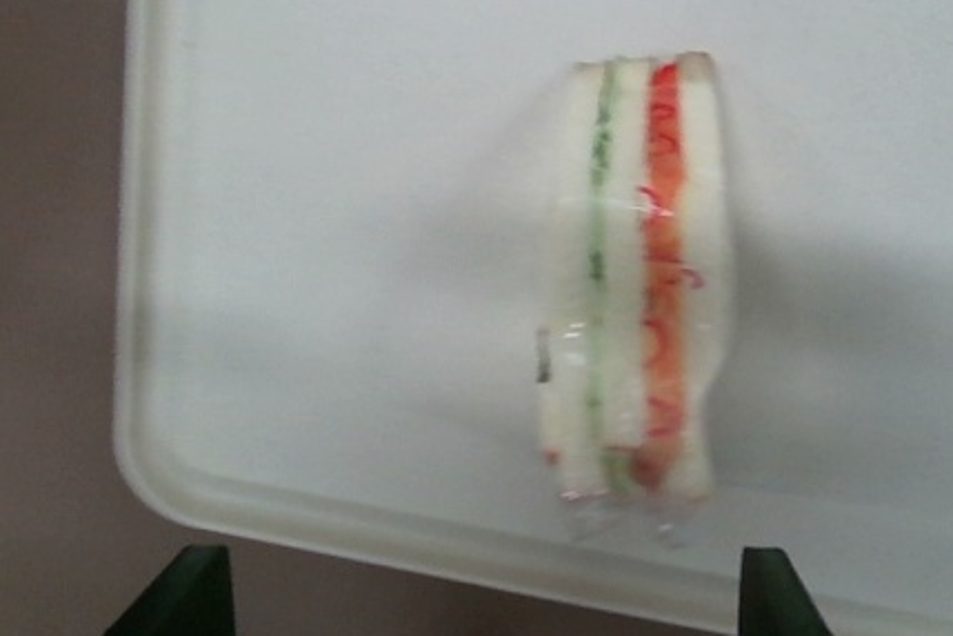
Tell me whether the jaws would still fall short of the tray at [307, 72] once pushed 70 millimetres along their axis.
Yes.
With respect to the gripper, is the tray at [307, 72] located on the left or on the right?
Going by the photo, left.
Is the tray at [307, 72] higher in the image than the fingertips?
Yes.
